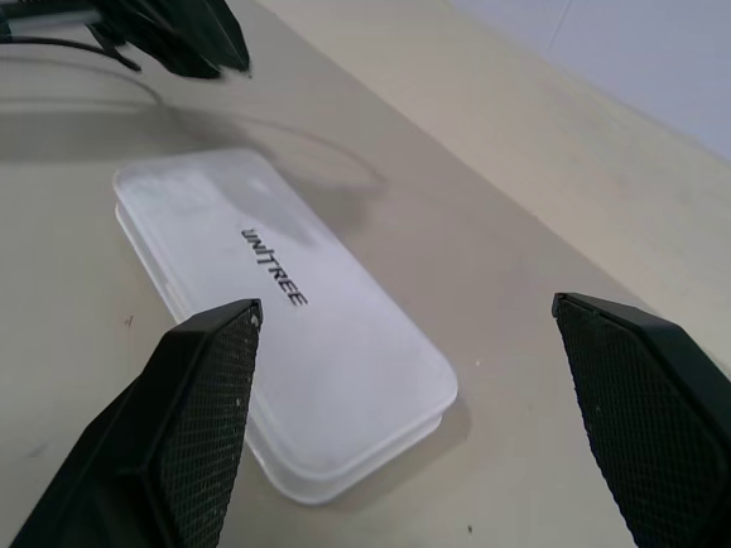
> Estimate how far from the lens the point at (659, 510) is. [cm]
~6.7 centimeters
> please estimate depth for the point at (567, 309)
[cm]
~9.6 centimeters
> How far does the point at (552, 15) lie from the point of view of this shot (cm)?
~76.8 centimeters
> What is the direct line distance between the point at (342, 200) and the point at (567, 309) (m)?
~0.244 meters
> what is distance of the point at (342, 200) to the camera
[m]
~0.328 meters
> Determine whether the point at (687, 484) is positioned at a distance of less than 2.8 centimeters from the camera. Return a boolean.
false
